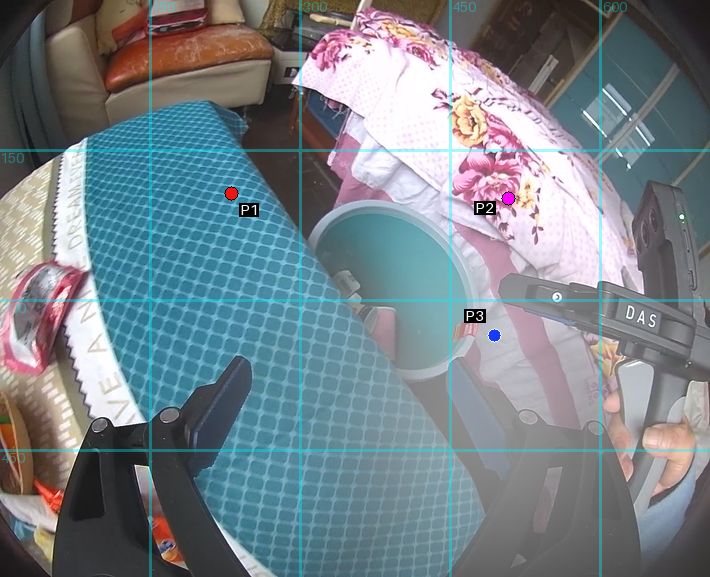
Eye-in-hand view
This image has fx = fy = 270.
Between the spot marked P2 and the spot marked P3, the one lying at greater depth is the spot marked P3.
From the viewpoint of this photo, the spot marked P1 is 22.5cm away.
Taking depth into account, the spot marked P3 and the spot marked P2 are 26.2cm apart.
